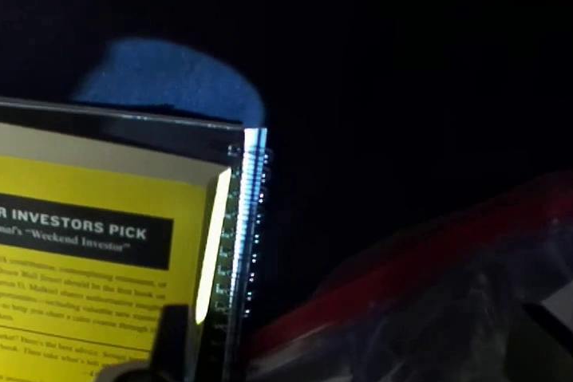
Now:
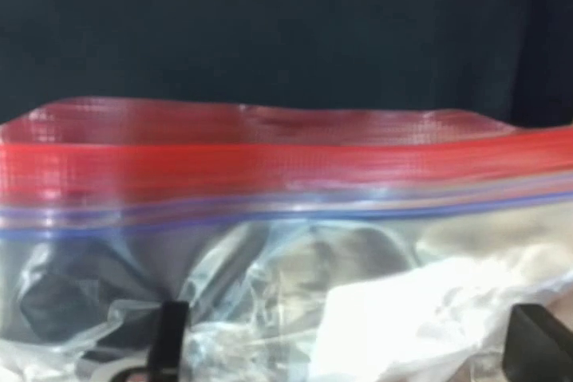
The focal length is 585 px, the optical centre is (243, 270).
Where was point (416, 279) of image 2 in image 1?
out of view
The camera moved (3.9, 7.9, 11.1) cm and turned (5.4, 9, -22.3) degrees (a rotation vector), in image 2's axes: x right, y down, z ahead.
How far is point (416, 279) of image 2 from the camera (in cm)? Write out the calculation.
In image 1: out of view, so can't triangulate
Depth: about 17.2 cm
